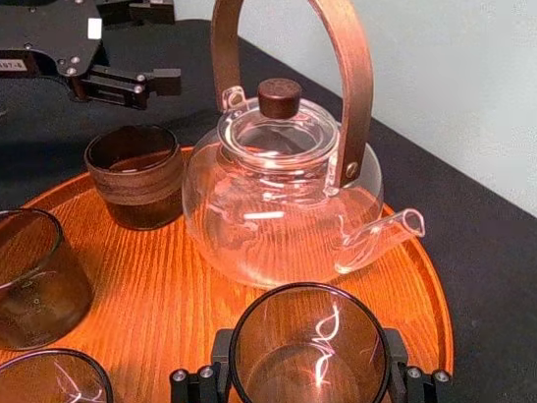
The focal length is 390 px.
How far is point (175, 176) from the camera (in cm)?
30.0
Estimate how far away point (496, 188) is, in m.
0.366
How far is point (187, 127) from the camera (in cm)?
44.7
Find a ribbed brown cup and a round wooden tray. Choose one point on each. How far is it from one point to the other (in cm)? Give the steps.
Ribbed brown cup: at (135, 177), depth: about 27.8 cm
Round wooden tray: at (174, 310), depth: about 26.0 cm
Offset in the image plane: about 9.7 cm
Depth offset = 27.8 - 26.0 = 1.8 cm
Straight-line distance = sqrt(offset in the image plane^2 + depth offset^2) = sqrt(9.7^2 + 1.8^2) = 9.9 cm
